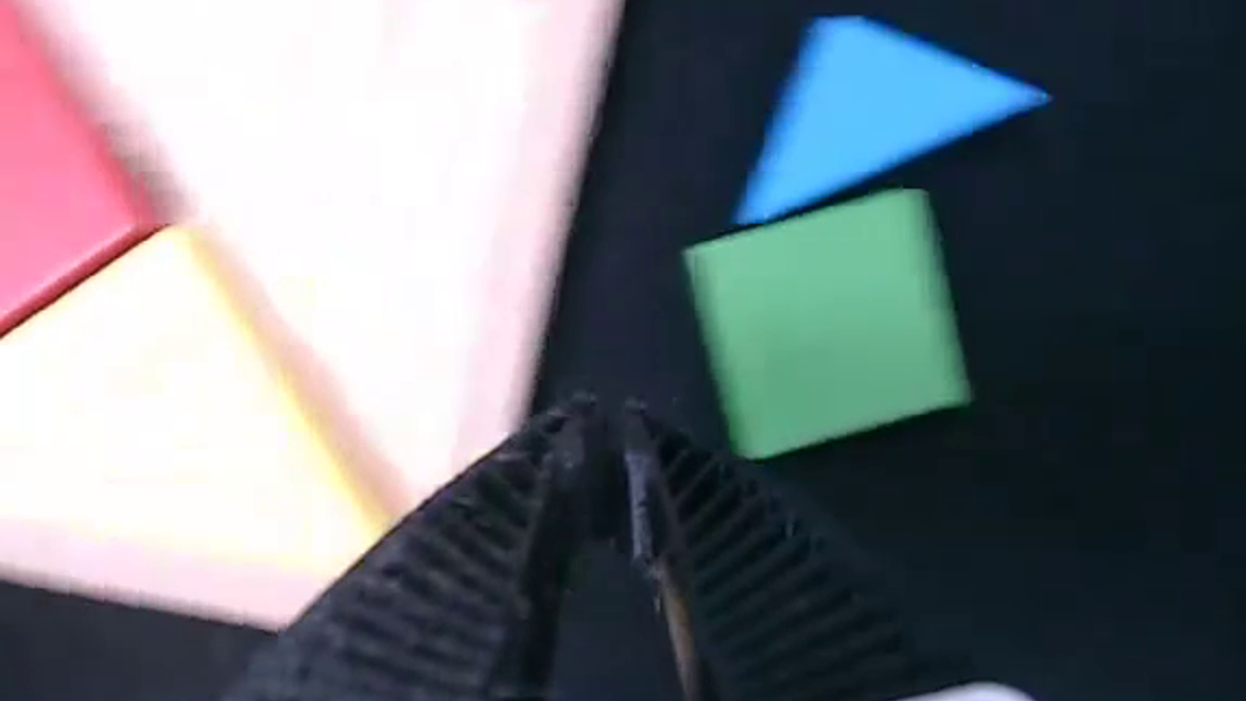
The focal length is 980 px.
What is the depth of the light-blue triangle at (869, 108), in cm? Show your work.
Real span ≈ 2.6 cm
Endpoints: (830, 17), (896, 168)
Apparent span = √((896 - 830)² + (168 - 17)²) = 165 px
Distance = focal length · real span / apparent span = 980 · 2.6 / 165 = 15.4 cm
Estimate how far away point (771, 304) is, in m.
0.158
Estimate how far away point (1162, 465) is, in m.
0.168
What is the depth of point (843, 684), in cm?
8.4
